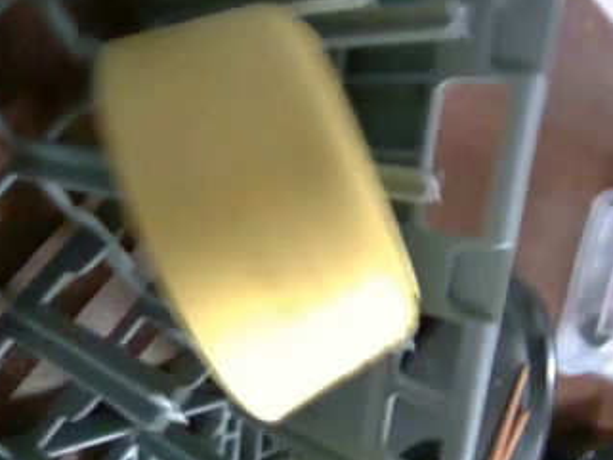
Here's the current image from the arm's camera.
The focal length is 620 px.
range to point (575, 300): 65.9 centimeters.
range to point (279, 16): 16.1 centimeters.
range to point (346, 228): 14.4 centimeters.
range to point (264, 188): 13.9 centimeters.
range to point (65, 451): 22.2 centimeters.
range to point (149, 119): 13.8 centimeters.
